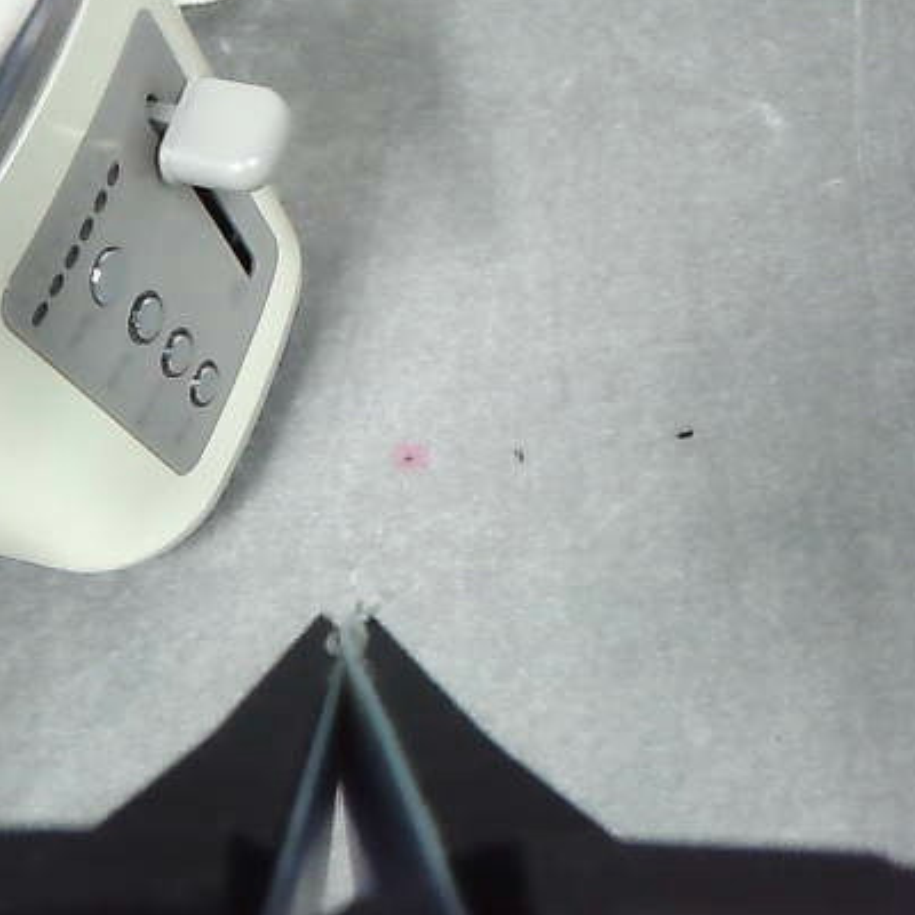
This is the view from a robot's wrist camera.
Q: From the fingertips, how far forward (along the gripper axis) is the button located at column 225, row 131? Roughly is fine. Answer in a sentence.
A: That'd be 14 cm.
Q: To get the button located at column 225, row 131 straight ahead of the gripper, up or down in its camera view? Answer in a sentence.
A: I'd say up.
Q: Can you confirm the button located at column 225, row 131 lies to the right of the end effector?
A: No
